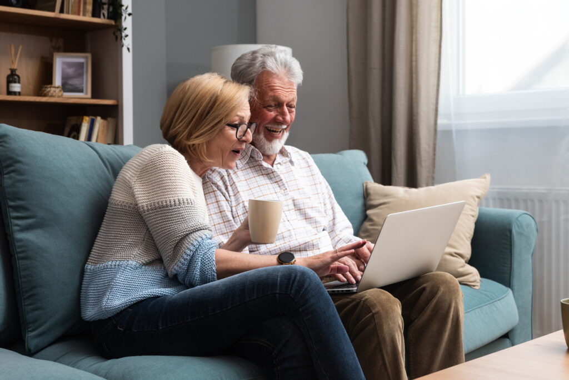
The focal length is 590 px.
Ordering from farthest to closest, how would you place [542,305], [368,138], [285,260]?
[368,138], [542,305], [285,260]

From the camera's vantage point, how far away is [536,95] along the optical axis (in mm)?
2592

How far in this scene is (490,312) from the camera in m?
1.93

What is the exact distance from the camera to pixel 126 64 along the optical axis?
3098mm

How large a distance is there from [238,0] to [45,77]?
131cm

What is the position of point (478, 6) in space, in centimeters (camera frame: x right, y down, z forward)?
(92, -87, 276)

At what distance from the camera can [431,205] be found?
2.20 m

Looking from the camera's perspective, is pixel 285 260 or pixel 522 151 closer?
pixel 285 260

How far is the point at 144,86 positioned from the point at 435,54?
1.63m

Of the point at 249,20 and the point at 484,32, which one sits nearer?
the point at 484,32

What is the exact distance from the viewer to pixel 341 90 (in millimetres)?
3455

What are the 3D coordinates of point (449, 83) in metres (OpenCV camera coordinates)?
(0.80, -0.52, 2.86)

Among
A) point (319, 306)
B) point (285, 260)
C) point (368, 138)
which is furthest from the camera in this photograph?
point (368, 138)

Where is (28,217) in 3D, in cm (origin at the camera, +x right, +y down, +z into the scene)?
(-58, 6, 133)

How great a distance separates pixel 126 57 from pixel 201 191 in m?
1.83

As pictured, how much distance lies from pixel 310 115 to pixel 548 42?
146 cm

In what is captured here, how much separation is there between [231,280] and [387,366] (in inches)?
19.0

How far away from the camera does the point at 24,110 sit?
3156mm

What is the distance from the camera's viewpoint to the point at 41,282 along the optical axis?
1.32 meters

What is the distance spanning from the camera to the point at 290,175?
1981 millimetres

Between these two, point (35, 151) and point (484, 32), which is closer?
point (35, 151)

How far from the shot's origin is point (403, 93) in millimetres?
2920

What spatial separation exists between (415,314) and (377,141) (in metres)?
1.51
